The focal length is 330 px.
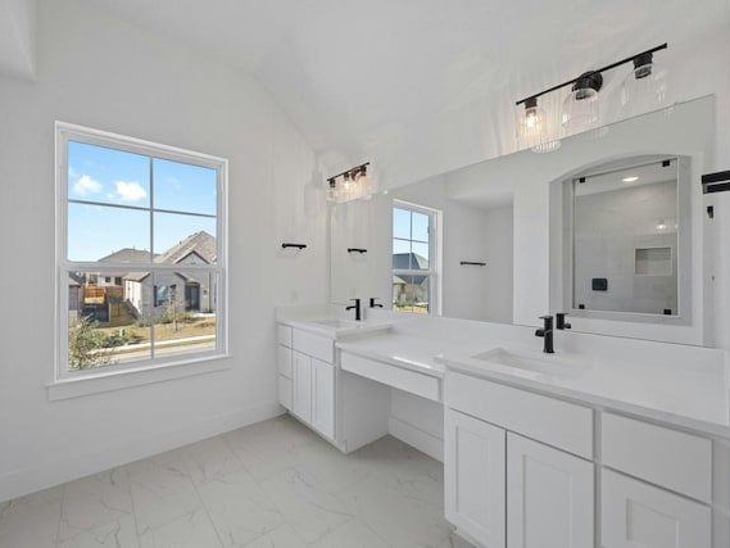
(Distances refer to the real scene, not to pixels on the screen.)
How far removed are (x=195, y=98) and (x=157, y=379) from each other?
2177mm

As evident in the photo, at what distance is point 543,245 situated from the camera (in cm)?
185

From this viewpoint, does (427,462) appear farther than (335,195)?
No

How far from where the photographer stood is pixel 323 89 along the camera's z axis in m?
2.74

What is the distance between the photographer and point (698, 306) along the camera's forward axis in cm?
139

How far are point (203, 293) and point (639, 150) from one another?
9.77 ft

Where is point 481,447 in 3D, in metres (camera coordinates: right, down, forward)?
(0.50, 0.75, 1.43)

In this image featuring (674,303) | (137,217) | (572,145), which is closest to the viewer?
(674,303)

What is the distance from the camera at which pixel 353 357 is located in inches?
86.9

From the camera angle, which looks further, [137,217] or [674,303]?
[137,217]

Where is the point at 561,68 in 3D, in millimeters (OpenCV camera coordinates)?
(1035, -1082, 1743)

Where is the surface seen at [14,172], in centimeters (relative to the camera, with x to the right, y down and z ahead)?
(-207, -60, 197)

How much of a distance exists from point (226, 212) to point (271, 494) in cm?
209

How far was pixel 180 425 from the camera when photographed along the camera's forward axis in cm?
254

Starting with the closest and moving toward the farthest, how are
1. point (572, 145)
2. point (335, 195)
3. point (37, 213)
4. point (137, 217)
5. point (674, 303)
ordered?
point (674, 303)
point (572, 145)
point (37, 213)
point (137, 217)
point (335, 195)

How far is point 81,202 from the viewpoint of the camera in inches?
88.8

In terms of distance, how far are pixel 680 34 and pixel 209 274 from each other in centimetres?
315

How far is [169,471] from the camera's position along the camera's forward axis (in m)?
2.21

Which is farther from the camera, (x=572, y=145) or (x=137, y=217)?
(x=137, y=217)

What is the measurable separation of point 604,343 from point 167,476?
2.69 m

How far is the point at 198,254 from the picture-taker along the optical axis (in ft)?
8.97

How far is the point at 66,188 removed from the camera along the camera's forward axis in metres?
2.18

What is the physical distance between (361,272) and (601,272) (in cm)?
182
